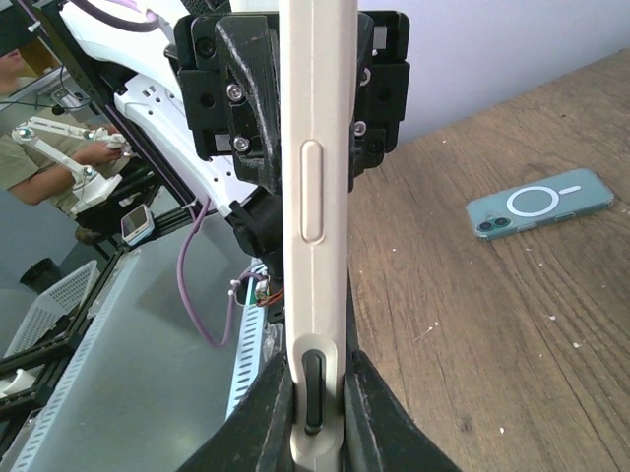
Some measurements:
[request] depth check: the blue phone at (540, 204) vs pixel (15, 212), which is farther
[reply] pixel (15, 212)
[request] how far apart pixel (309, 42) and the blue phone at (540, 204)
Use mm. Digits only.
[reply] 482
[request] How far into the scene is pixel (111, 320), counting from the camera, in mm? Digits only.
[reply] 740
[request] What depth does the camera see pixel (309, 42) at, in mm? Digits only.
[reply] 65
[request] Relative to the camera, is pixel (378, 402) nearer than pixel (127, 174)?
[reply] yes
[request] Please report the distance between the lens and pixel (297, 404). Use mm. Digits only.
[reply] 67
